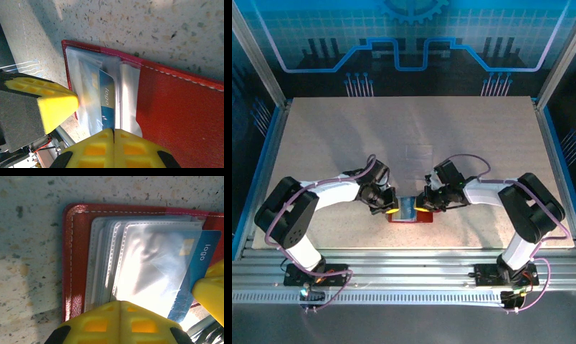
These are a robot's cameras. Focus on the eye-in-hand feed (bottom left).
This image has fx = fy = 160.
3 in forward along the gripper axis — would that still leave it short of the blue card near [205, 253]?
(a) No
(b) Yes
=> a
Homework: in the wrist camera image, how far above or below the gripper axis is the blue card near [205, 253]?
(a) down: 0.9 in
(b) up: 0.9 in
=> b
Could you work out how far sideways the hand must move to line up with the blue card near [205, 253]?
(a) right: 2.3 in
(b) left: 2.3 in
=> a
